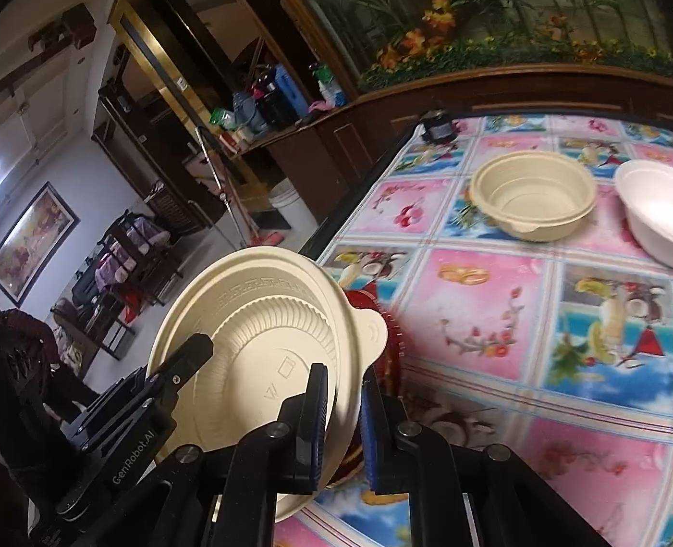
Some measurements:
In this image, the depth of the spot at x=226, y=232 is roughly 304.6 cm.
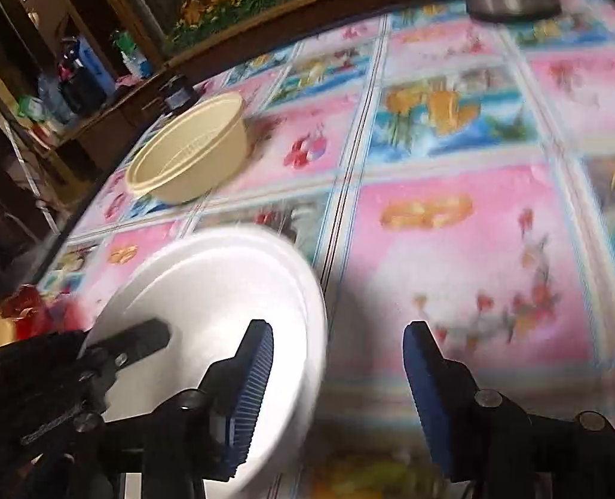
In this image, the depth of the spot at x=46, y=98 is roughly 144.5 cm.
